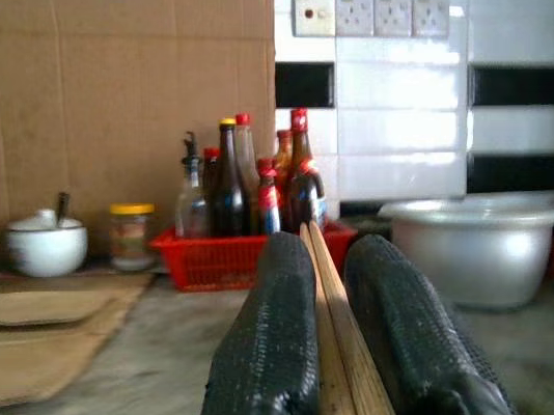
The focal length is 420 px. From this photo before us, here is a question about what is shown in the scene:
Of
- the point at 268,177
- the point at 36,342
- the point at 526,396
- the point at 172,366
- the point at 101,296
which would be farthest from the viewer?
the point at 268,177

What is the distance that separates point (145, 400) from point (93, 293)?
1.046ft

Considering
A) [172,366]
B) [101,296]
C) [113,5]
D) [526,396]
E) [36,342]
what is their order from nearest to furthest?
[526,396] → [172,366] → [36,342] → [101,296] → [113,5]

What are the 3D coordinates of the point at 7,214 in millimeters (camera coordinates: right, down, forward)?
(-523, 13, 829)

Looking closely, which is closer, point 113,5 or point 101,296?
point 101,296

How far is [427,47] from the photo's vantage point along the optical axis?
0.88 m

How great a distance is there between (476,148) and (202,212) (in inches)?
24.51

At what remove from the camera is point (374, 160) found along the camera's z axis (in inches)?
34.93

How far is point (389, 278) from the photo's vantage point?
72 mm

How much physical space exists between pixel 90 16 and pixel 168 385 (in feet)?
2.40

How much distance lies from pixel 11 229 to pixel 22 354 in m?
0.39

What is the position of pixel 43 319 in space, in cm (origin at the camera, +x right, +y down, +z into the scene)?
(-27.9, 13.3, 50.5)

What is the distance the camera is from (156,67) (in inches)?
32.53

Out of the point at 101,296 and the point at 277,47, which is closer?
the point at 101,296

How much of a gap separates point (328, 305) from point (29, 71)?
2.980 feet

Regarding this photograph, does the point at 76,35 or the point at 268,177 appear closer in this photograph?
the point at 268,177

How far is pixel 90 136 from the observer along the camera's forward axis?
82.8 cm

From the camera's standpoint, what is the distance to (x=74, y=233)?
0.75 meters

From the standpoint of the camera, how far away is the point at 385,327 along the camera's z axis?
6.6 centimetres

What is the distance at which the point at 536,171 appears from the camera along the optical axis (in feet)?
3.03

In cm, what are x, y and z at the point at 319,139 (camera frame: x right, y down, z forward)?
(8.8, -14.1, 87.3)

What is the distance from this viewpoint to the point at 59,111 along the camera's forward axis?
822 mm

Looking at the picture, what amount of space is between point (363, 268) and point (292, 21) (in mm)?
865
